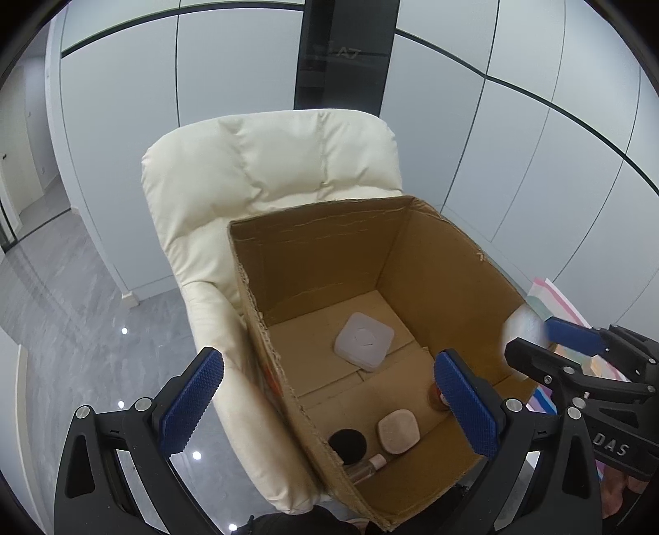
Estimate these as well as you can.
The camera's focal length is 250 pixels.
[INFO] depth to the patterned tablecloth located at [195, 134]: not visible
